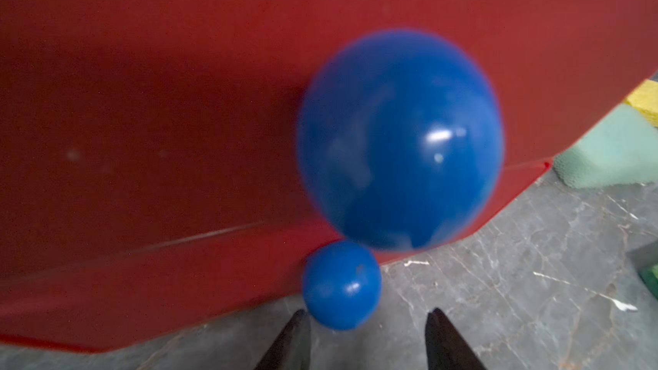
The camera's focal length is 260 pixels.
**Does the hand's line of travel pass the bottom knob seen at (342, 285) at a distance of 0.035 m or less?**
yes

